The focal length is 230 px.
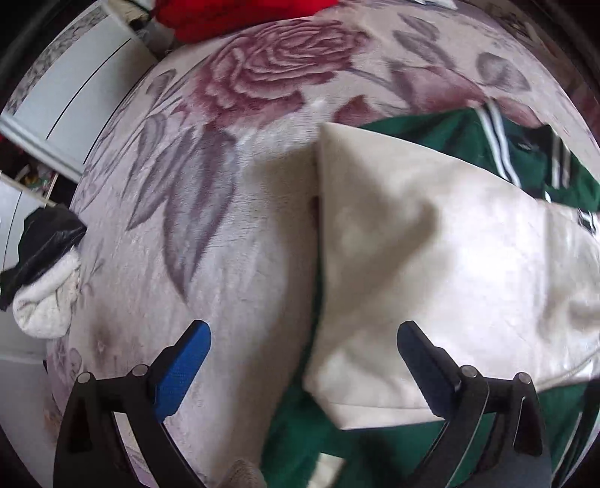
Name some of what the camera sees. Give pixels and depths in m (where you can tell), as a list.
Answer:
- green-and-cream jacket (431, 270)
- floral blanket (224, 169): 0.260 m

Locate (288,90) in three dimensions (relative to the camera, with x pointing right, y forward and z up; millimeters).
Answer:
(-16, 279, 248)

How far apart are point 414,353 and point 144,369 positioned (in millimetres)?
112

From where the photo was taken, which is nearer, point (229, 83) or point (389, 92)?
point (389, 92)

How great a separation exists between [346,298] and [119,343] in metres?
0.318

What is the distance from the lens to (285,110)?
266 mm

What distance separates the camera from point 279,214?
0.225m

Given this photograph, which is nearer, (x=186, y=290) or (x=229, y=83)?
(x=186, y=290)

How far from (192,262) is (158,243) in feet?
0.239

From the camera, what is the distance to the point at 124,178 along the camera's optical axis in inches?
13.41

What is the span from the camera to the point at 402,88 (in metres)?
0.235

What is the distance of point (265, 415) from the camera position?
0.178 m

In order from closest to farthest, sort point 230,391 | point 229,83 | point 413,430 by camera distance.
point 413,430, point 230,391, point 229,83

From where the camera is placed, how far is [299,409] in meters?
0.165

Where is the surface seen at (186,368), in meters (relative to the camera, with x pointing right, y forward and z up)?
(-0.047, 0.081, -0.046)

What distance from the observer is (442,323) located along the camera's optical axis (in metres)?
0.133

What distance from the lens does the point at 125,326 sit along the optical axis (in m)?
0.246

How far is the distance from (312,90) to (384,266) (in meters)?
0.272
